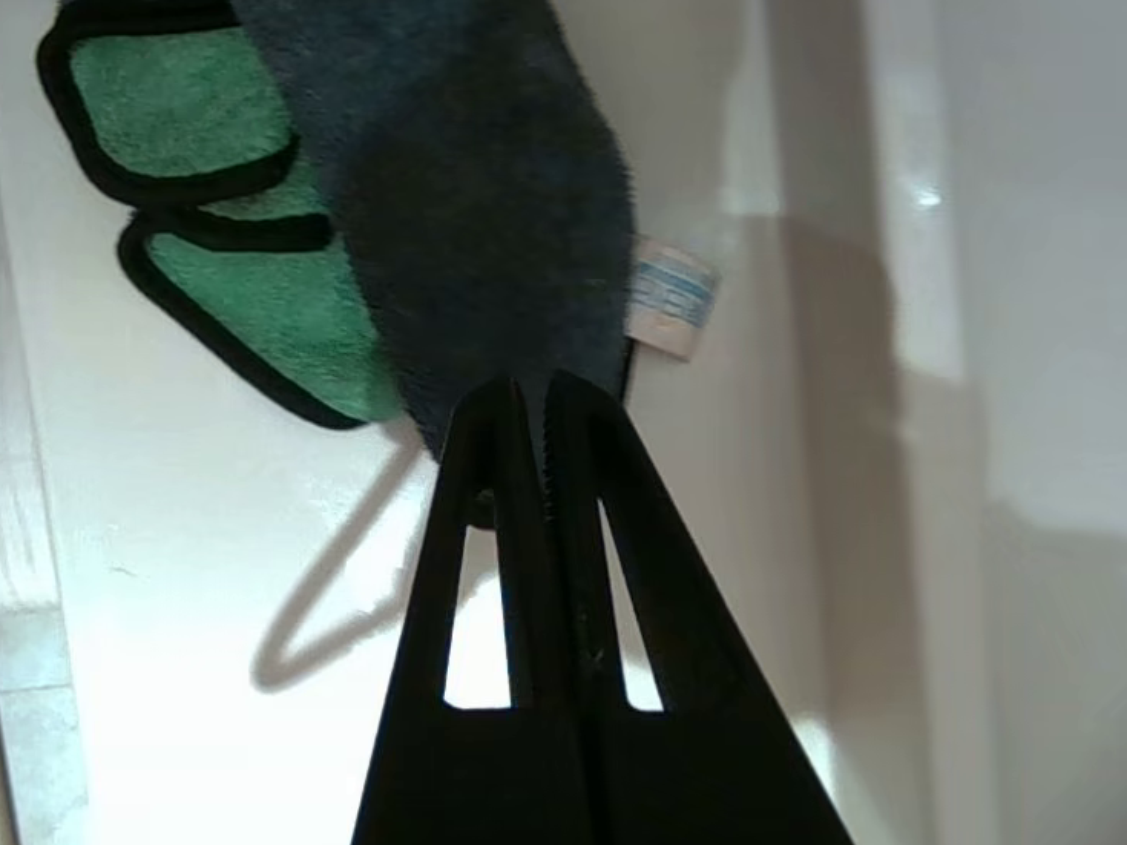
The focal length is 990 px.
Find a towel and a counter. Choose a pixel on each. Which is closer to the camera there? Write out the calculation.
Towel: at (446, 118), depth ≈ 23.8 cm
Counter: at (200, 577), depth ≈ 29.2 cm
Compare the depths: 23.8 < 29.2
Closer: towel
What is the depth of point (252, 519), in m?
0.291
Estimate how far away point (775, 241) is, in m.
0.267
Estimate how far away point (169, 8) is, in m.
0.248
